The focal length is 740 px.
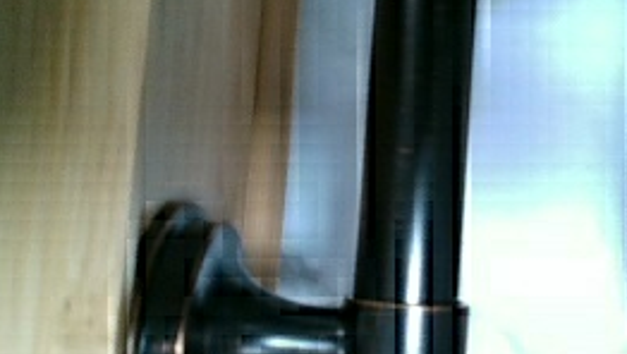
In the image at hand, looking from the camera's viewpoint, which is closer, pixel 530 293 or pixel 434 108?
pixel 434 108

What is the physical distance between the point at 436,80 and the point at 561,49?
0.109 m

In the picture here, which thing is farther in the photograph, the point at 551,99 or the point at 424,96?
the point at 551,99

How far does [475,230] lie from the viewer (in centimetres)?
21.7

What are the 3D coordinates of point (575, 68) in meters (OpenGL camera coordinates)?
(0.079, 0.033, -0.216)

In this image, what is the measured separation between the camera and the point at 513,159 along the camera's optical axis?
0.711ft

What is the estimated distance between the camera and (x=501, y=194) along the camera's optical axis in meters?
0.217

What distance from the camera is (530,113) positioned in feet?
0.711

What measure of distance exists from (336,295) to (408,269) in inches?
3.81

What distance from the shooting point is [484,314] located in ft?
0.710

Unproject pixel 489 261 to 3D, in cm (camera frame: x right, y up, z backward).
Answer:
(5.2, -2.5, -21.7)

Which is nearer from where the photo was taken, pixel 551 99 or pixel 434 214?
pixel 434 214

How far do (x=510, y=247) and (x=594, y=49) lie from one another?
0.215ft

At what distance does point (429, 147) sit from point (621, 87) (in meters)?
0.117

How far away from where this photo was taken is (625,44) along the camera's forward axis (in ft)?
0.703

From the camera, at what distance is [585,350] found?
0.697ft

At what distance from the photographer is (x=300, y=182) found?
223 mm

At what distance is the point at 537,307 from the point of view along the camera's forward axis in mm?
215

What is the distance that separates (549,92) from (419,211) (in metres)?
0.110

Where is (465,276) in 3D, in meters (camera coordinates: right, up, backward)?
(0.045, -0.030, -0.218)
